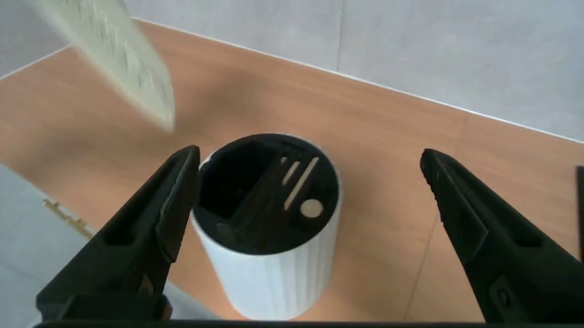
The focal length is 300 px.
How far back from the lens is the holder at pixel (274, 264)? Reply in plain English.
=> The distance from the camera to the holder at pixel (274, 264) is 10 inches.
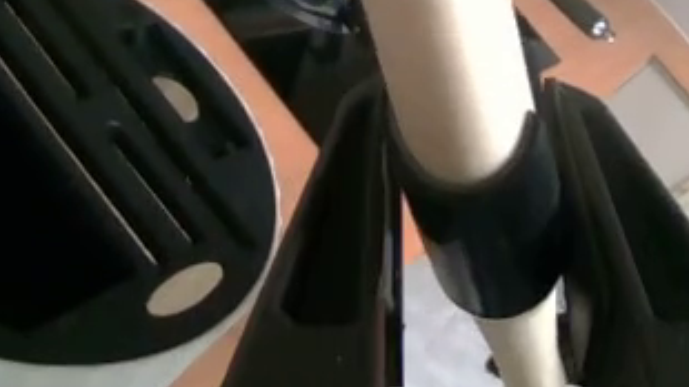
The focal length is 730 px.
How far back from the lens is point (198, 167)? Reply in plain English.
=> The distance from the camera to point (198, 167) is 8 inches.
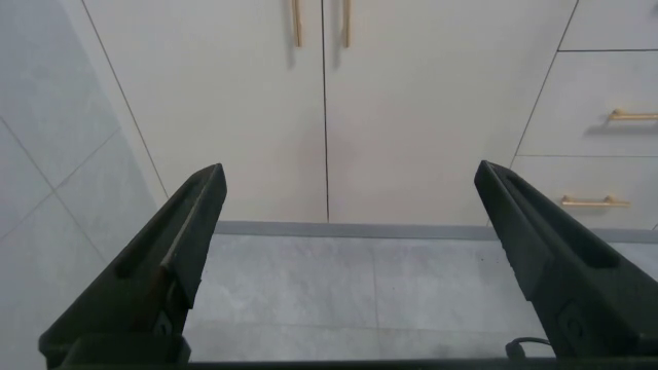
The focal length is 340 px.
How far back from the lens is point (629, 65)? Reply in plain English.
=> The distance from the camera to point (629, 65) is 24 inches.
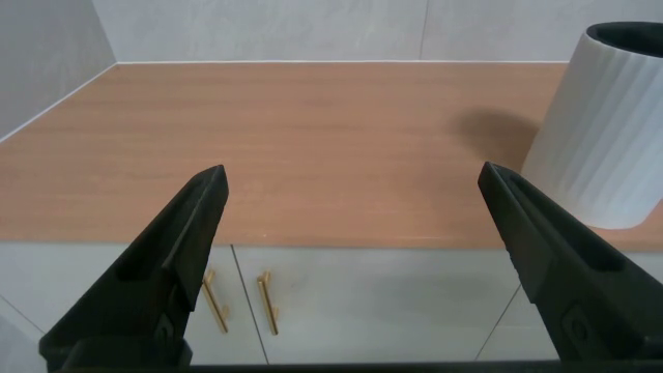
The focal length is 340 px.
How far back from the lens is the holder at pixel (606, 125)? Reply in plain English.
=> The distance from the camera to the holder at pixel (606, 125) is 13 inches.
